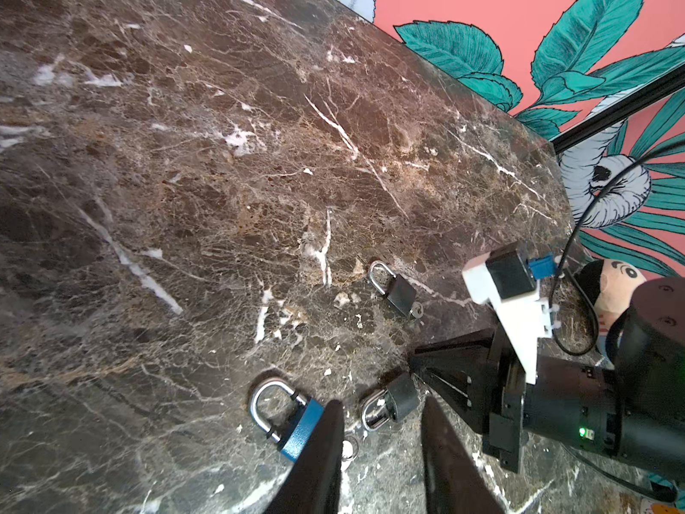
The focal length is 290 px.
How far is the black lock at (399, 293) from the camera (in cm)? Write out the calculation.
Real span ≈ 7.5 cm
Edges: (371, 264), (421, 316)
Span in the image = √((421 − 371)² + (316 − 264)²) = 72 px
Distance from the camera = focal length × real span / span in the image = 290 × 7.5 / 72 = 30.2 cm
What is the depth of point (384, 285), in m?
0.30
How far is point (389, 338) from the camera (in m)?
0.29
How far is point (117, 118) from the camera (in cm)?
20.7
